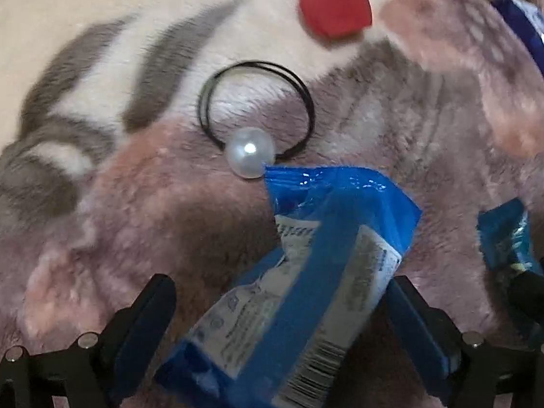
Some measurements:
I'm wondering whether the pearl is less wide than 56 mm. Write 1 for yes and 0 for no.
1
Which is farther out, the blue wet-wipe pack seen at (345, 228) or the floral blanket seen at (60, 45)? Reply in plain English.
Looks like the floral blanket.
